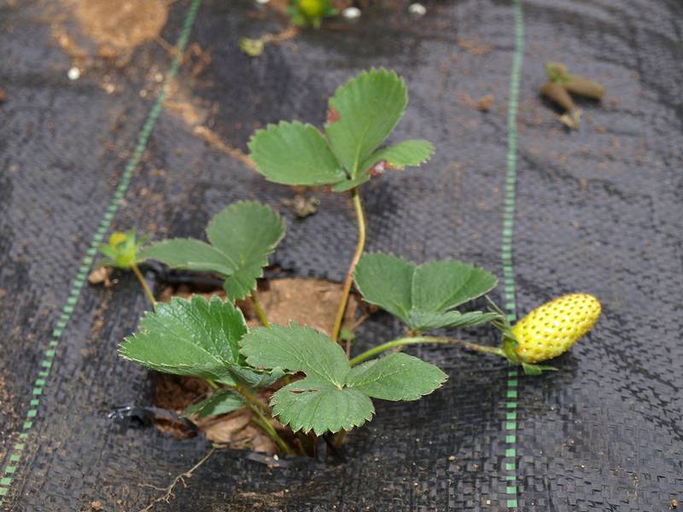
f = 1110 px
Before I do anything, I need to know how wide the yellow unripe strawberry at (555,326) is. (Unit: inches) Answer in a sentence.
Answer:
That'd be about 0.8 in.
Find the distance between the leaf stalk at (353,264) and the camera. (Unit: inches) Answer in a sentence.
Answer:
It's roughly 18.1 in from the lens.
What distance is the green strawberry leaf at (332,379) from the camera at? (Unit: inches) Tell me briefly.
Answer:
Maybe 15.6 in.
